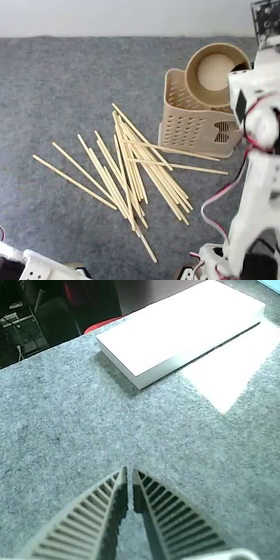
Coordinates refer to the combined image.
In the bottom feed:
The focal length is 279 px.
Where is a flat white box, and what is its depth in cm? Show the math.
Position in the image: (181, 326)
Endpoints: (113, 364), (241, 293)
Apparent size = √((241 - 113)² + (364 - 293)²) = 146 px
Real size ≈ 19.0 cm
Depth = focal length × real size / apparent size = 279 × 19.0 / 146 = 36.3 cm
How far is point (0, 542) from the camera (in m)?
0.23
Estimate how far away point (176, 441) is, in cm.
26.5
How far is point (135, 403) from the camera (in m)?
0.30
